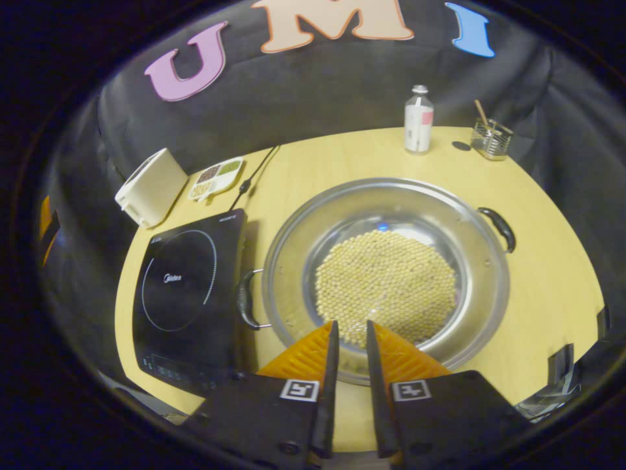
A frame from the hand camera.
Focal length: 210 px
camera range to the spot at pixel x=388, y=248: 291 millimeters.
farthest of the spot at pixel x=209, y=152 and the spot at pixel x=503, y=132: The spot at pixel x=209, y=152.
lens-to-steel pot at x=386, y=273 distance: 268 millimeters.
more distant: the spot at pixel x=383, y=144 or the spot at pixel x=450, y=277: The spot at pixel x=383, y=144.
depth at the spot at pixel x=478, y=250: 202 millimeters.
